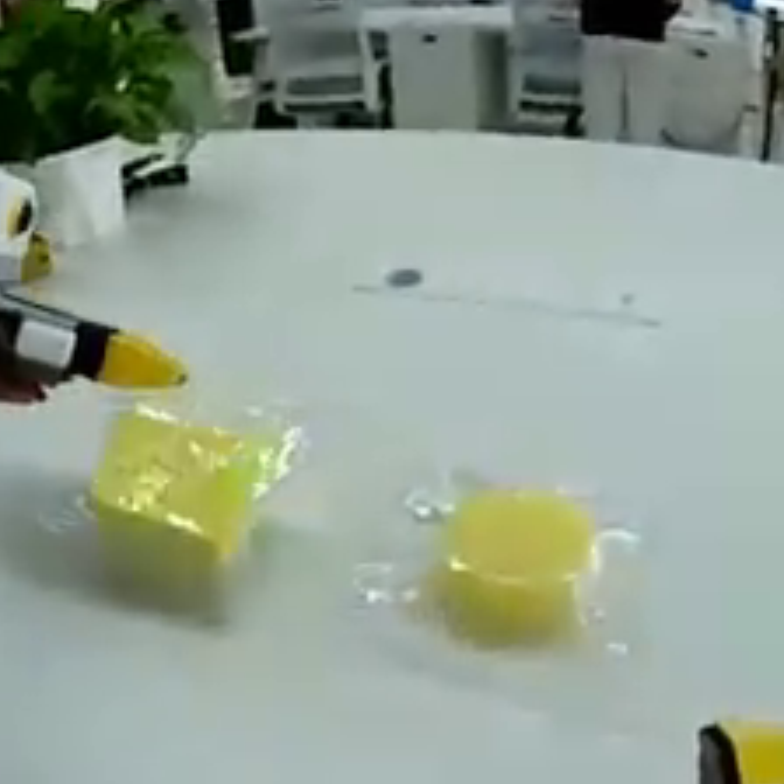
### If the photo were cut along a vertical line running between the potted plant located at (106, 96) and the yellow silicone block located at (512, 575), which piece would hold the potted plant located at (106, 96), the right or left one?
Left.

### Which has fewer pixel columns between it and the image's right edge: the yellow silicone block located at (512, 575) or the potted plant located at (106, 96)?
The yellow silicone block.

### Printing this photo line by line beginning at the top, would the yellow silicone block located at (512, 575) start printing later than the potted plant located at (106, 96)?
Yes.

